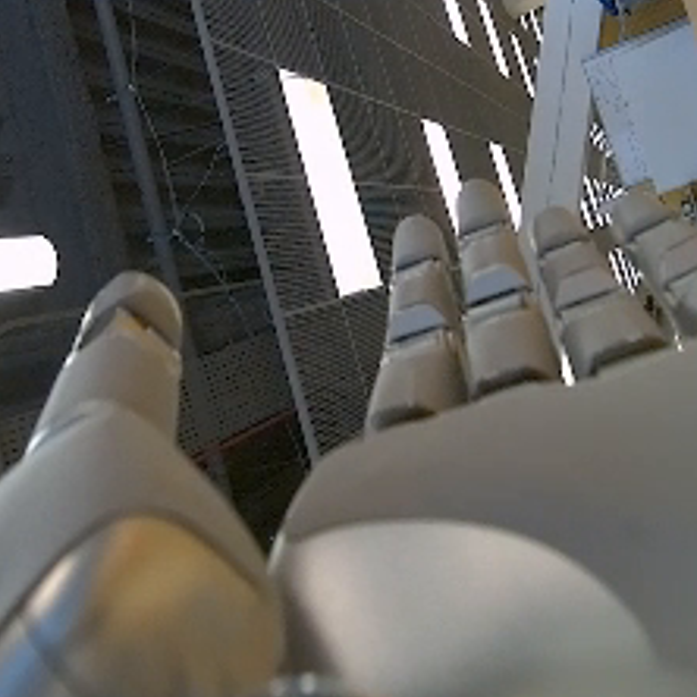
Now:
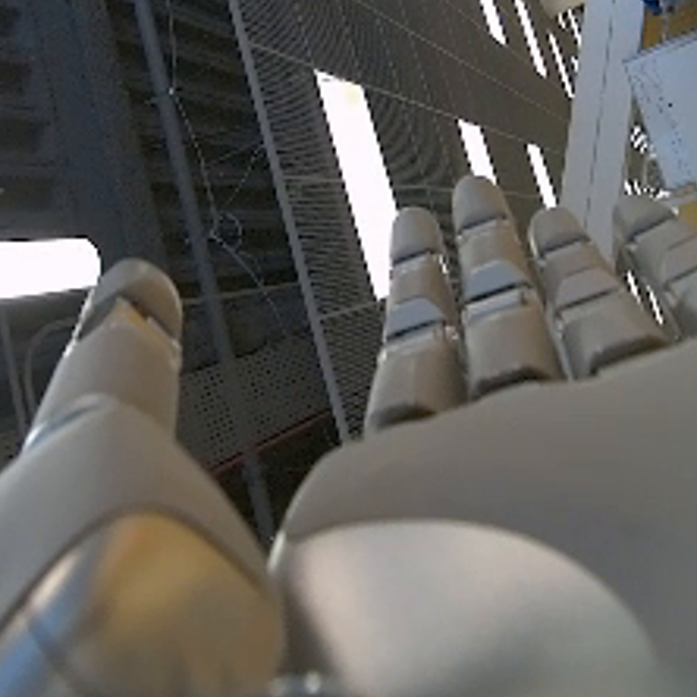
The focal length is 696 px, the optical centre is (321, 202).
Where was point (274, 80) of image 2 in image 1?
[236, 77]
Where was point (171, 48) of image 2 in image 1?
[131, 45]
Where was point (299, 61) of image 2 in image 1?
[261, 58]
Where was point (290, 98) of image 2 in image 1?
[252, 95]
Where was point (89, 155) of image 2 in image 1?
[48, 153]
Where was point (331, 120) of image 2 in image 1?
[293, 117]
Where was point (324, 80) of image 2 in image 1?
[287, 76]
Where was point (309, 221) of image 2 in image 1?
[272, 217]
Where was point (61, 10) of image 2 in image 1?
[19, 6]
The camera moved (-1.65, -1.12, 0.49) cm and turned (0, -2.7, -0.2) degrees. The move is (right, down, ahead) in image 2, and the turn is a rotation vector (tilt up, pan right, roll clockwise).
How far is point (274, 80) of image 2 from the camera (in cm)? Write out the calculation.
In image 1: (236, 77)
Lens distortion: small, but non-square pixels can throw off triangulation
Estimated depth ≈ 313.3 cm
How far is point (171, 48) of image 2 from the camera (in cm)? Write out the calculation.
In image 1: (131, 45)
Lens distortion: small, but non-square pixels can throw off triangulation
Estimated depth ≈ 411.4 cm
